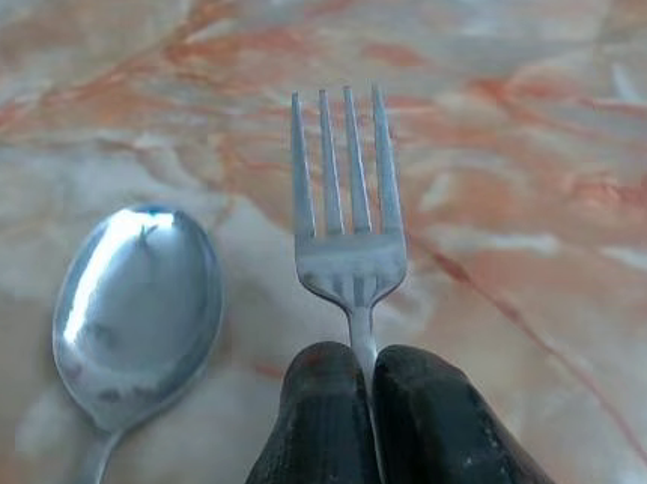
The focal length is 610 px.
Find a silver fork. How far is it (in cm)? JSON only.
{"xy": [352, 269], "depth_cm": 12.8}
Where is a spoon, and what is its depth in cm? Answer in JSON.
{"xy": [139, 314], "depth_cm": 13.0}
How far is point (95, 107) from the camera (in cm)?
21.5
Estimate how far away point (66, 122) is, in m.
0.208
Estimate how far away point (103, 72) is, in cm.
23.1
